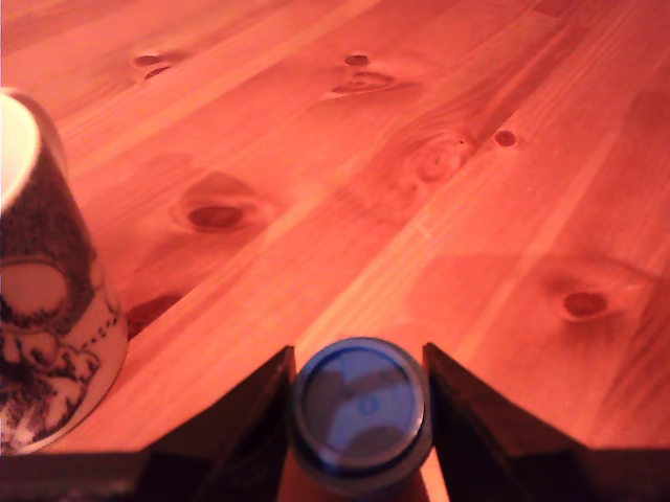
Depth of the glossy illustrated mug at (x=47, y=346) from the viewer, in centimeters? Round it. It's roughly 12cm from the lens.
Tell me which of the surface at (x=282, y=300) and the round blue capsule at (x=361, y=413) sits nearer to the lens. It looks like the round blue capsule at (x=361, y=413) is nearer.
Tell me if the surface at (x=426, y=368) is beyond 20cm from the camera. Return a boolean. False
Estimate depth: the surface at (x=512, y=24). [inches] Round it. Roughly 13in.
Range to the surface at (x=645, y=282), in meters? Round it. Estimated at 0.18m.
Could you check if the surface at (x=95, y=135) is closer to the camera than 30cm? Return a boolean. True
